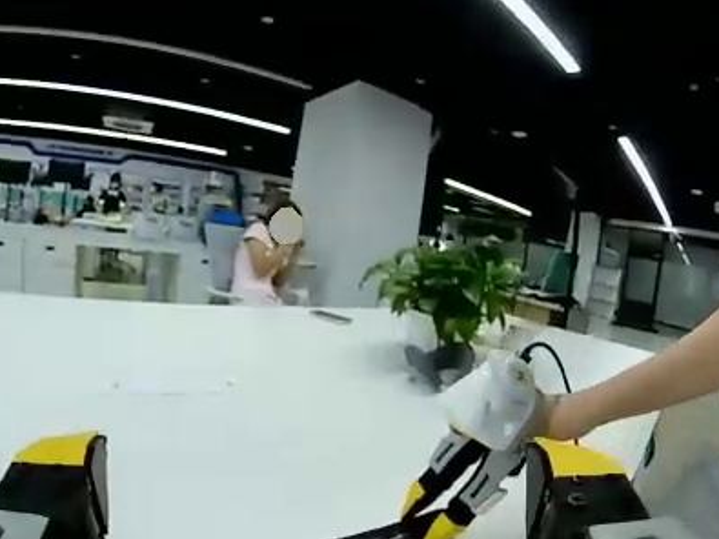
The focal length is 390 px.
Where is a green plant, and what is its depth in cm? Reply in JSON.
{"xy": [461, 286], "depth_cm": 80.7}
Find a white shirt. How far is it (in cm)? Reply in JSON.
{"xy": [255, 290], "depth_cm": 188.3}
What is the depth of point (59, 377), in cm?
49.7
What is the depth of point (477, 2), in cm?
189.0
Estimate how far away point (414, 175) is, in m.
3.41
